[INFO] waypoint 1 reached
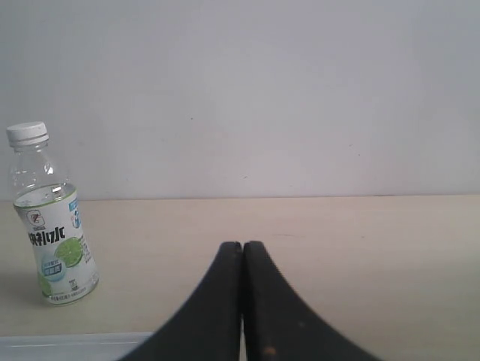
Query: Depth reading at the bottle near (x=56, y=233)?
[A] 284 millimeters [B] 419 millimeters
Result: [B]
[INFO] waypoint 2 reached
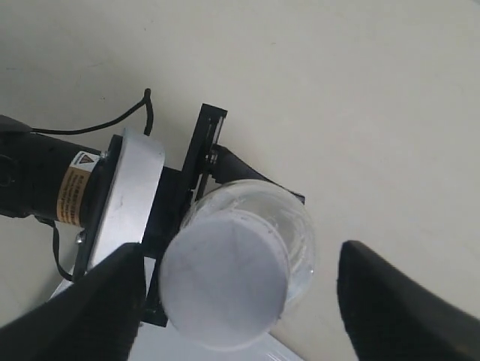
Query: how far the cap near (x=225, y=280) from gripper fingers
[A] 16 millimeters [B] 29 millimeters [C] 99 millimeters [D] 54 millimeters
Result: [A]
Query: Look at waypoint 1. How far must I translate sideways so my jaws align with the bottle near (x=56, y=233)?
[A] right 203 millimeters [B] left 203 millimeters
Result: [B]
